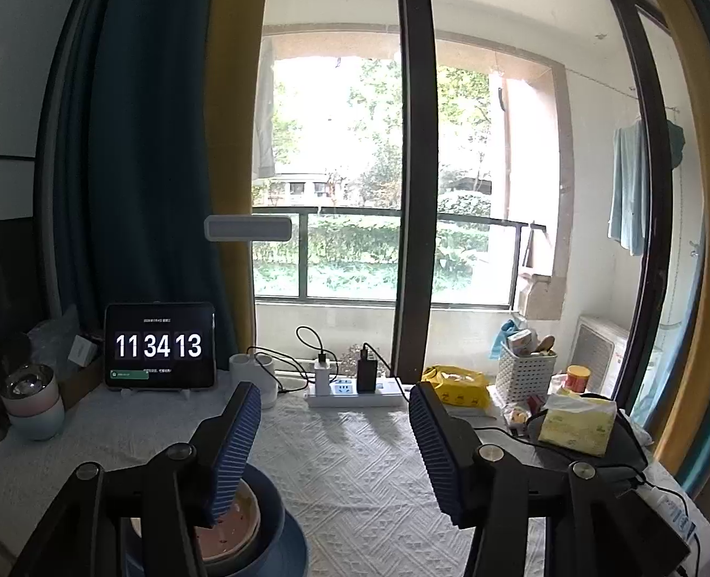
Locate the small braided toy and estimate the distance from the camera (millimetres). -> I'd need a view that shows the small braided toy, and this one doesn't.
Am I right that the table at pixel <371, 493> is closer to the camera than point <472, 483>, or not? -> No
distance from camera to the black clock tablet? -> The depth is 580 millimeters.
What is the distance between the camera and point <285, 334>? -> Estimated at 2154 millimeters.
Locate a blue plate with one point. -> <279, 568>
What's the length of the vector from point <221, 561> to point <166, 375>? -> Close to 478 millimeters.
